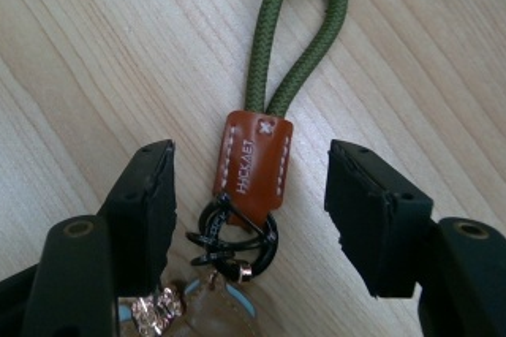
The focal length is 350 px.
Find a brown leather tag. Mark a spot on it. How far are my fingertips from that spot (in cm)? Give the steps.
Where the fingertips would meet: pixel (249, 166), depth ≈ 11.2 cm
Brown leather tag: pixel (256, 133), depth ≈ 11.8 cm
Forward = object depth - fingertip depth = 11.8 - 11.2 = 0.6 cm
Right of the fingertips ≈ 0.3 cm
Down from the fingertips ≈ -1.1 cm
Distance = √(forward² + right² + down²) = √(0.6² + 0.3² + (-1.1)²) = 1.3 cm
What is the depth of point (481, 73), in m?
0.14
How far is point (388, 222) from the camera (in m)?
0.07
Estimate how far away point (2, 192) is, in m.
0.13
